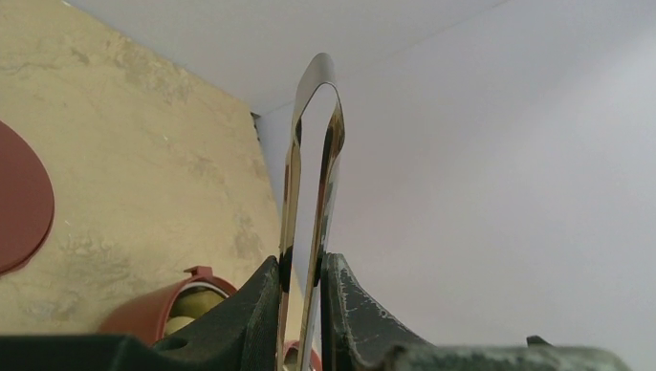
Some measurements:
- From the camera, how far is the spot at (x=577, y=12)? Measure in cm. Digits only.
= 72.2
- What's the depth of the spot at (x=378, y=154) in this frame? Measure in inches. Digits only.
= 32.4
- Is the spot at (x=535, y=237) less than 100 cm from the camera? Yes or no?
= yes
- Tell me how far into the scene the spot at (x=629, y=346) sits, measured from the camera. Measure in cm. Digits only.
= 63.8
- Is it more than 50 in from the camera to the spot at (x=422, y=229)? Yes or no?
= no
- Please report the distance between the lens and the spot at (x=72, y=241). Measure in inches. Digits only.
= 14.7
